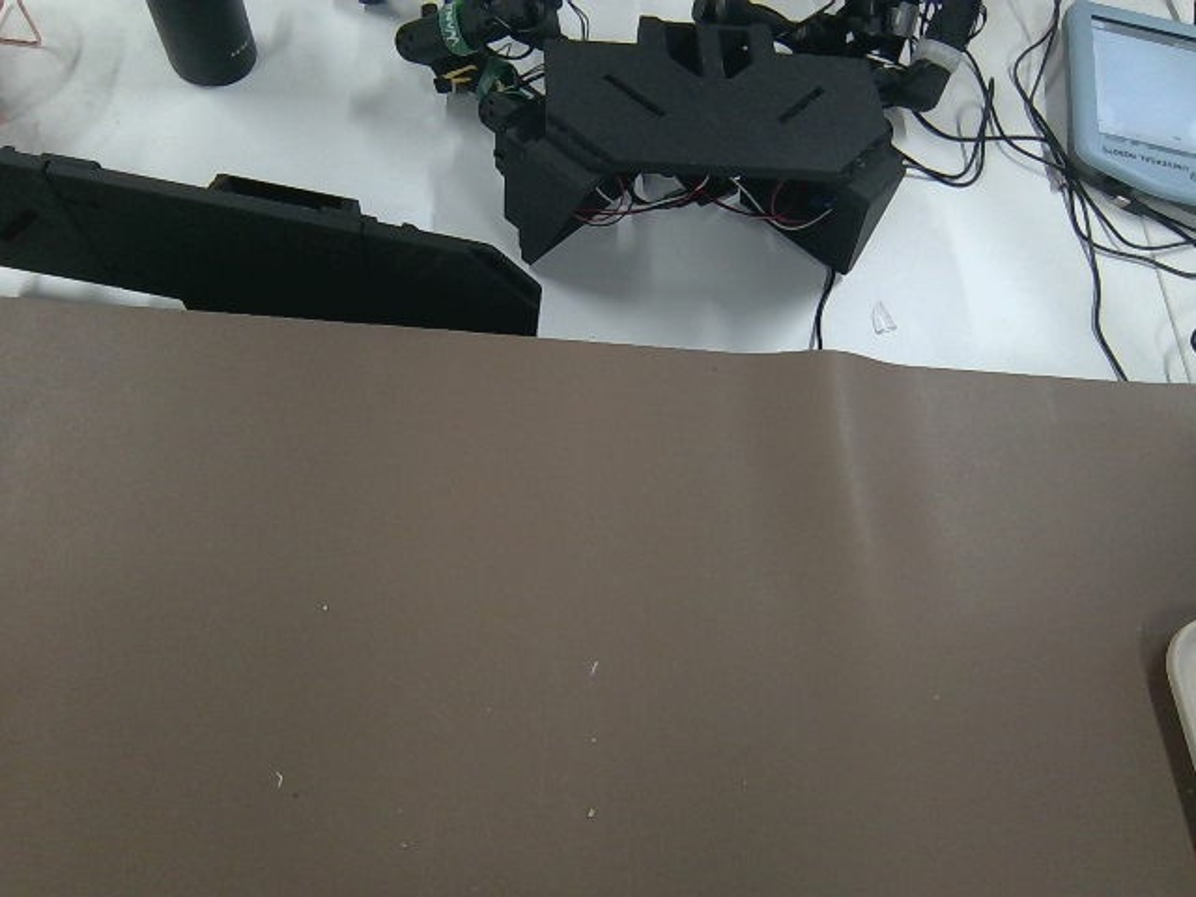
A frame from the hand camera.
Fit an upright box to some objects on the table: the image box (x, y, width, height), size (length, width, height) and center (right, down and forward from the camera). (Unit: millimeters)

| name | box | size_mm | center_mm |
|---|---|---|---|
| black plastic panel | [546, 19, 344, 162] | [236, 142, 25] | [82, -245, 620] |

